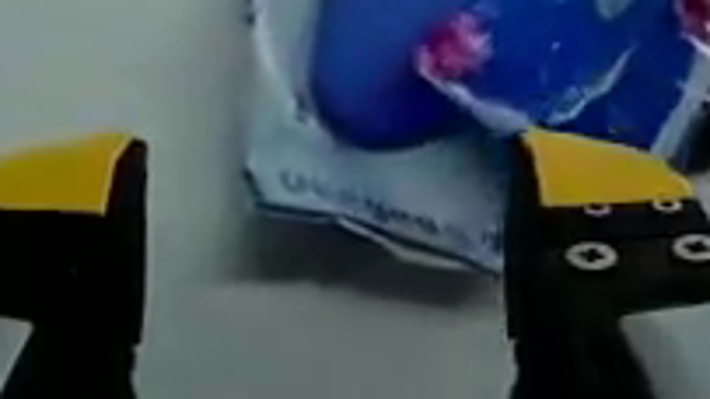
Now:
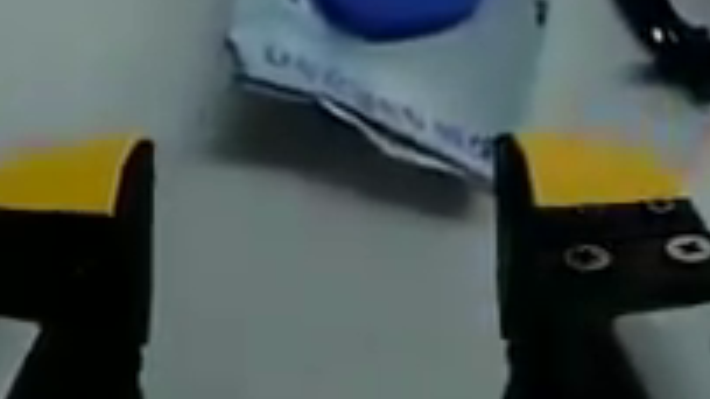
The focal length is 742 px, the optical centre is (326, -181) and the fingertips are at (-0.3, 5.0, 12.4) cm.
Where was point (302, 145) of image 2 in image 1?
[318, 261]
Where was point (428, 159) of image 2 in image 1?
[442, 260]
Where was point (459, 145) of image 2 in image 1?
[471, 243]
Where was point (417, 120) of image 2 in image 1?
[430, 226]
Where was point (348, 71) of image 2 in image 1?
[359, 187]
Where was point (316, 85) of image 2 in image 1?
[331, 205]
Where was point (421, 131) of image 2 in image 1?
[434, 235]
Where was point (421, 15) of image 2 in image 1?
[423, 119]
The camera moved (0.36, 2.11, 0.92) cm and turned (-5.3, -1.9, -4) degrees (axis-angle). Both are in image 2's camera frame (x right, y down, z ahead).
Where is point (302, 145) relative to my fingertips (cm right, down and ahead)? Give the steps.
Same point in image 1: (318, 261)
Lens distortion: too large to triangulate
Depth by eye: about 21.1 cm
Right of the camera: about -0.7 cm
Down from the camera: about 9.9 cm
Offset = (right, down, depth) - fingertips = (-0.7, 9.9, 21.1) - (-0.3, 5.0, 12.4) = (-0.4, 4.9, 8.7) cm
If I closed now, would that point be between the fingertips? no
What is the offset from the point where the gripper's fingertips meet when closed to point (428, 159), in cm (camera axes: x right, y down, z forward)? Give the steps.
Same point in image 1: (442, 260)
Lens distortion: too large to triangulate
Depth by eye: about 20.4 cm
Right of the camera: about 3.1 cm
Down from the camera: about 10.1 cm
Offset = (right, down, depth) - fingertips = (3.1, 10.1, 20.4) - (-0.3, 5.0, 12.4) = (3.4, 5.1, 8.0) cm
If I closed now, would that point be between the fingertips? no
